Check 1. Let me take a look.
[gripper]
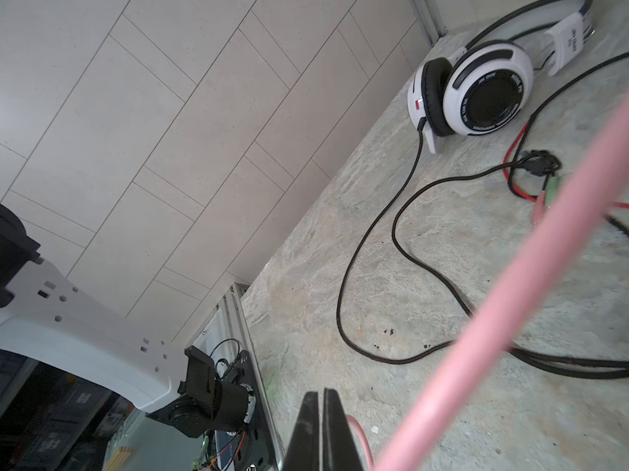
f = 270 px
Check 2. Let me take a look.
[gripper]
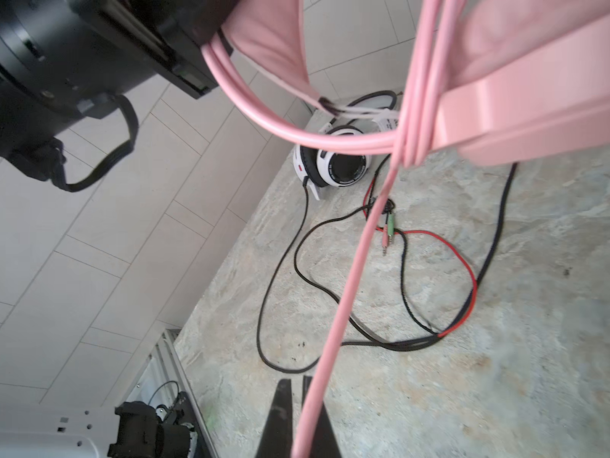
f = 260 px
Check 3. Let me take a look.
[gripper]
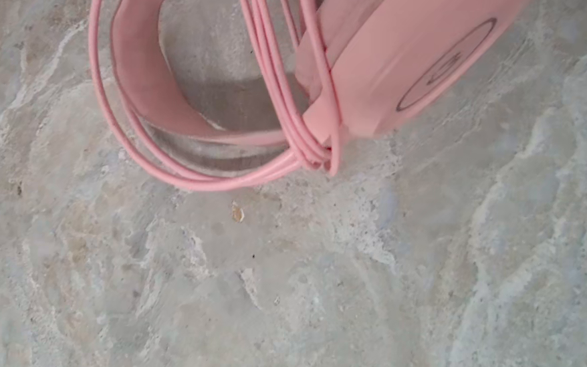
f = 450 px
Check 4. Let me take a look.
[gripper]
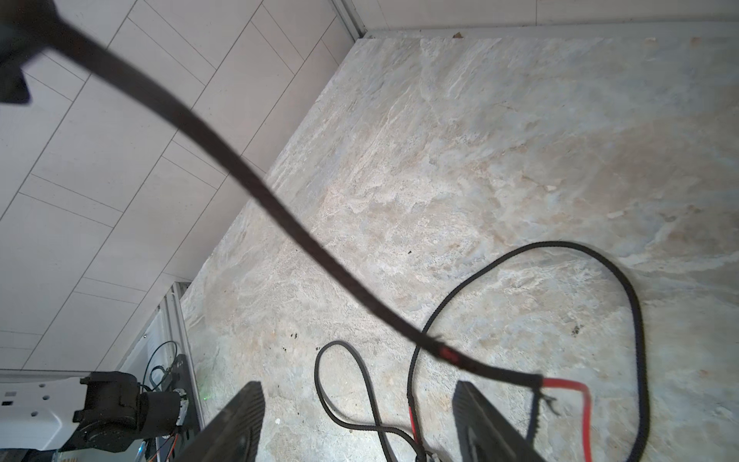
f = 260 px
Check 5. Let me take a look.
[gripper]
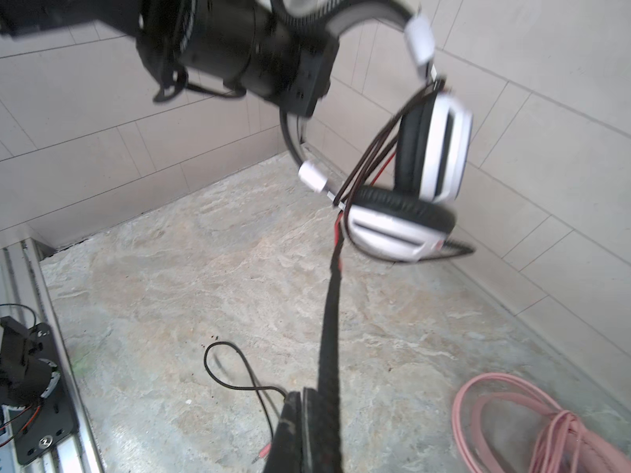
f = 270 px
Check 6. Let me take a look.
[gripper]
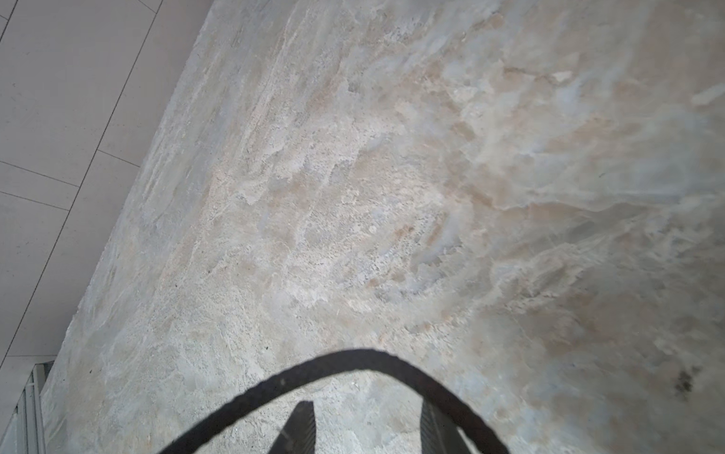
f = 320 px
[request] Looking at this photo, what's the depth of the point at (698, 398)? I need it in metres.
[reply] That's 0.103 m.
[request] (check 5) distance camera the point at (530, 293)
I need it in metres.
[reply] About 0.558 m from the camera.
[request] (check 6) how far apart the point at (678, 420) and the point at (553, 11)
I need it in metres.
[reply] About 0.178 m.
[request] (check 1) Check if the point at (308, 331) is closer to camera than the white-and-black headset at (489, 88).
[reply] no
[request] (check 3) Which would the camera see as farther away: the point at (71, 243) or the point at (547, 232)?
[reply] Probably the point at (71, 243).
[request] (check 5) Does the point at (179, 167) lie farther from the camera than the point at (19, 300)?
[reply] yes
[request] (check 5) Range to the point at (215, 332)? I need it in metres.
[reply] The depth is 0.477 m.
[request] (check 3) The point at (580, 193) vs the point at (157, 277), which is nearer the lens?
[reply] The point at (580, 193) is closer to the camera.
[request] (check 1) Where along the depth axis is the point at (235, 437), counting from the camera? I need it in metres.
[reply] Somewhere near 0.395 m.
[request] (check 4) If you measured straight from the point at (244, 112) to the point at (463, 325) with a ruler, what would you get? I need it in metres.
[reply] Roughly 0.598 m.
